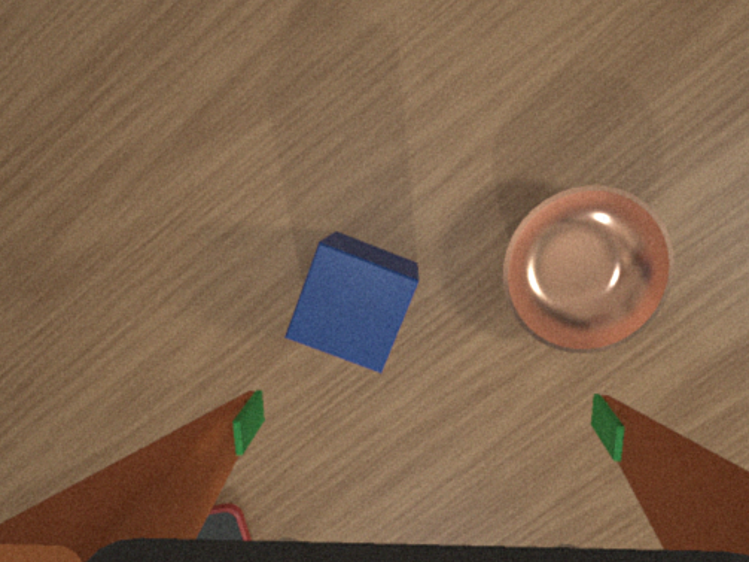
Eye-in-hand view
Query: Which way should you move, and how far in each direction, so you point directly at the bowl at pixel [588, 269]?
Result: 10.5 cm right, then 0.2 cm up
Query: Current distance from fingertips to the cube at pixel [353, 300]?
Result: 11.7 cm
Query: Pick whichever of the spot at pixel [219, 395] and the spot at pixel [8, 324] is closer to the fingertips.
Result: the spot at pixel [219, 395]
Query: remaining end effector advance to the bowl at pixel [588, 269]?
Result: 16.8 cm
